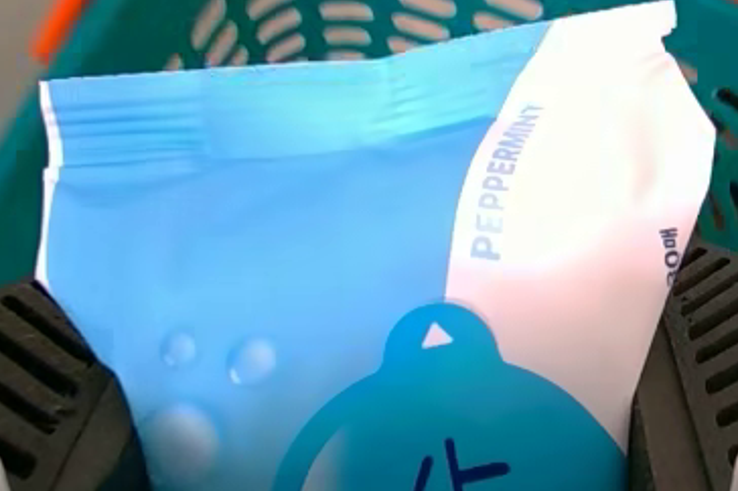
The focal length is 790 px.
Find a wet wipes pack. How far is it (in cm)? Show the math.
Pixel: (315, 293)
Edge pixels: (86, 335), (651, 335)
Span in pixels = 651 - 86 = 565 px
Real span ~ 6.3 cm
Distance from the camera = focal length * real span / span in pixels = 790 * 6.3 / 565 = 8.8 cm
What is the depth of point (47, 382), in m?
0.086
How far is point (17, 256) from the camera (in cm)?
21.4
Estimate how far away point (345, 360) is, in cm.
8.4
